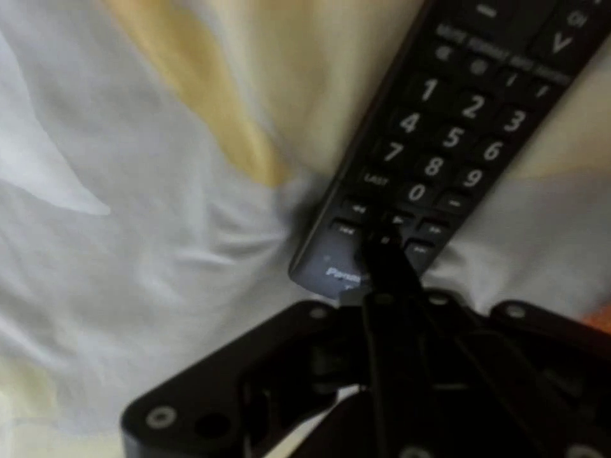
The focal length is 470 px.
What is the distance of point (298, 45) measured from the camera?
0.137 m

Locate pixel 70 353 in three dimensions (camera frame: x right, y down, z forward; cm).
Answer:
(-10.8, 5.8, 21.2)

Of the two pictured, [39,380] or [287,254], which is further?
[39,380]

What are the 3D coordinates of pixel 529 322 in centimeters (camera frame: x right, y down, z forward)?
(5.5, 2.3, 11.6)

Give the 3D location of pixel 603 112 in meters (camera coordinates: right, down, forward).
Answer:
(0.087, -0.034, 0.139)

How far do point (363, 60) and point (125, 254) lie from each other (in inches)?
4.59

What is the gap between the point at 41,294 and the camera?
0.654ft

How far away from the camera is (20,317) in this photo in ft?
0.679

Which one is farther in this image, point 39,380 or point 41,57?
point 39,380

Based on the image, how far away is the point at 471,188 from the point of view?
14.9 centimetres

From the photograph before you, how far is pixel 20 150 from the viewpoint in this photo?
16.8 cm

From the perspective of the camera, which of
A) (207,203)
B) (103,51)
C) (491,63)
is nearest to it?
(491,63)

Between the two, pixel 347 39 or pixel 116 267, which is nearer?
pixel 347 39

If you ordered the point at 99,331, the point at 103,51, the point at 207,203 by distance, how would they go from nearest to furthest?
the point at 103,51 < the point at 207,203 < the point at 99,331

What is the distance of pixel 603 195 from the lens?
0.150 m

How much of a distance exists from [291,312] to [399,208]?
56 millimetres

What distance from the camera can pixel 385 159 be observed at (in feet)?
0.471

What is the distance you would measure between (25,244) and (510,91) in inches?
7.32

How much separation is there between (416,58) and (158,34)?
0.078 metres

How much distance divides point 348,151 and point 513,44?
53 millimetres

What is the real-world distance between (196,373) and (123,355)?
0.425 ft

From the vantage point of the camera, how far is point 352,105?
144mm

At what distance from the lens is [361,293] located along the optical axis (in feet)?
0.490
